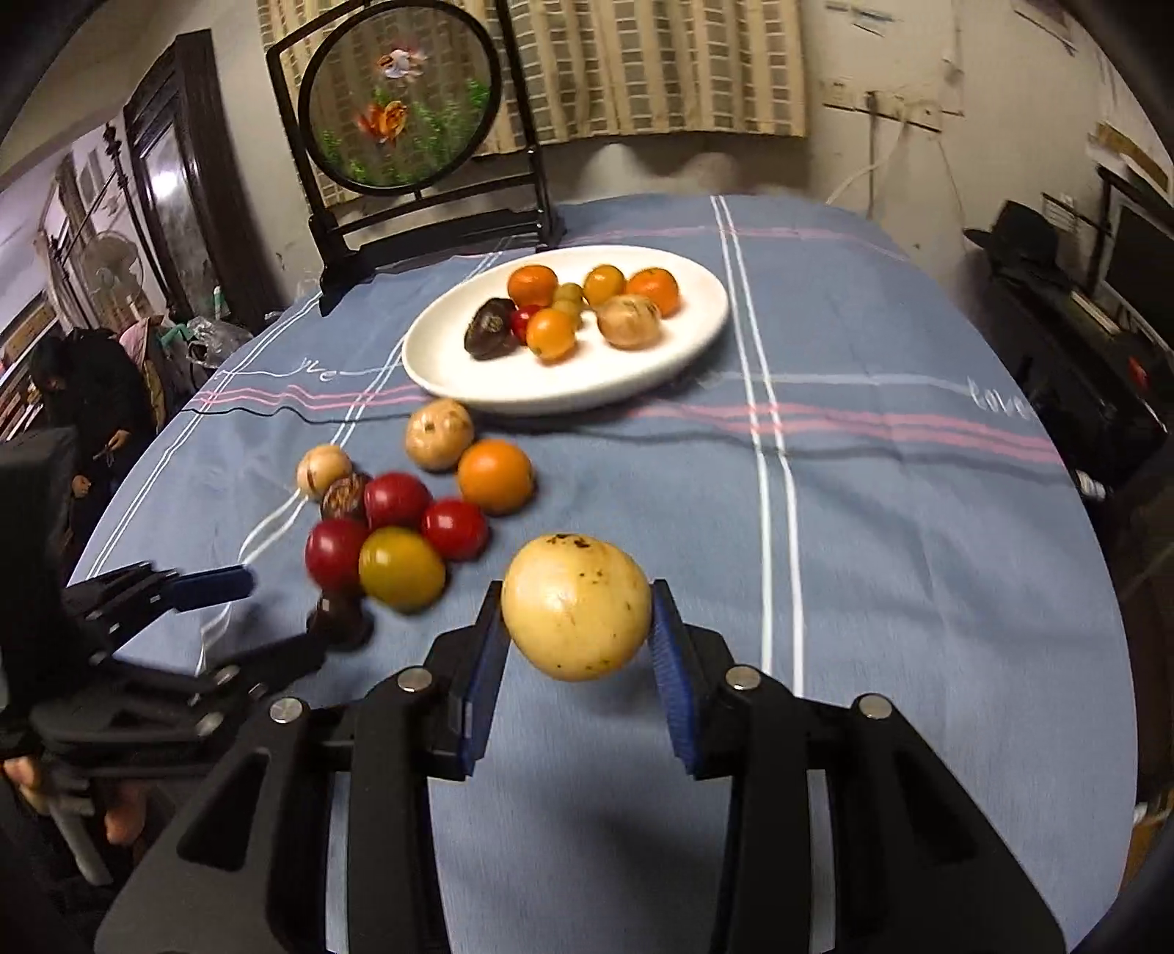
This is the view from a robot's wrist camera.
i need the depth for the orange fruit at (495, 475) Roughly 22.2 centimetres.
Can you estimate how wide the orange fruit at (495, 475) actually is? Roughly 4.1 centimetres.
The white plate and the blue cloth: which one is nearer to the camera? The blue cloth.
